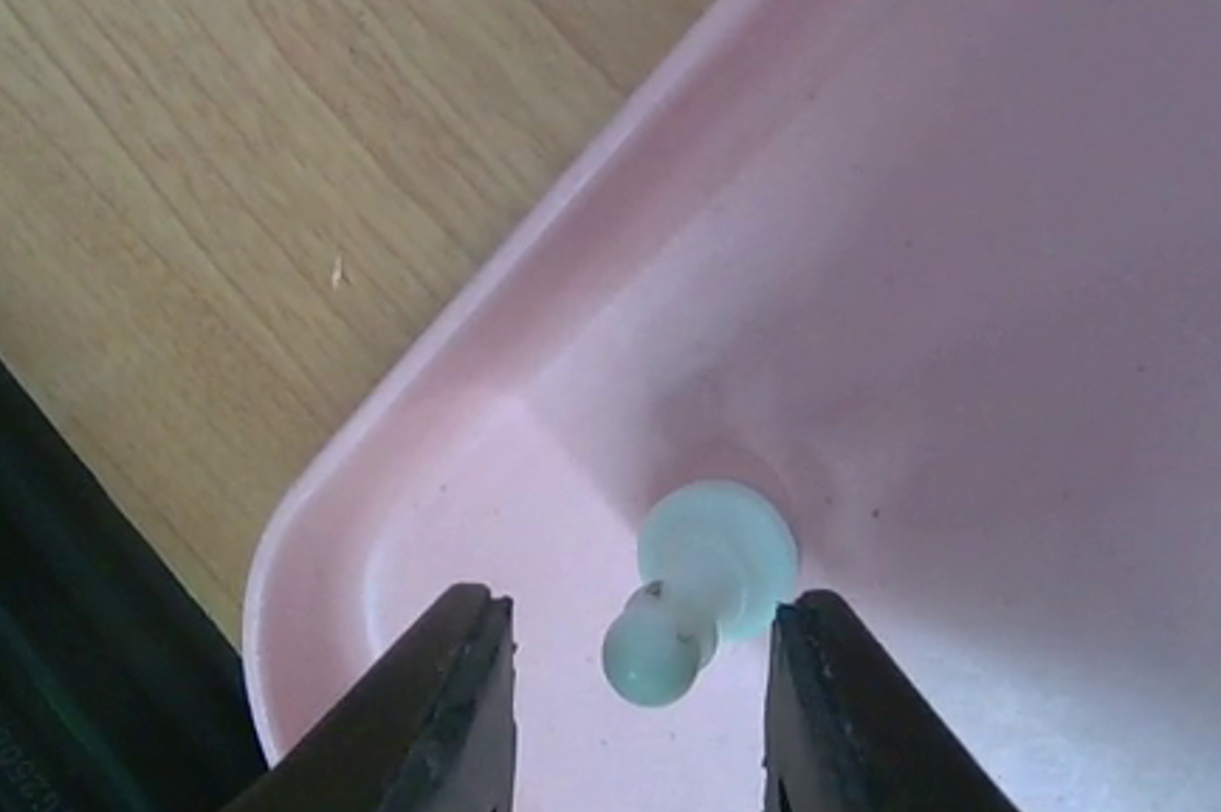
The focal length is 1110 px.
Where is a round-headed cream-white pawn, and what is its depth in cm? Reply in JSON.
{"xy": [714, 548], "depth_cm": 10.5}
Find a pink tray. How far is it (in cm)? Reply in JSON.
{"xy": [1067, 224], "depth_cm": 9.0}
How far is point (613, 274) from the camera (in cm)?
10.7
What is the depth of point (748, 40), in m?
0.09
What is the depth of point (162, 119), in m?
0.13
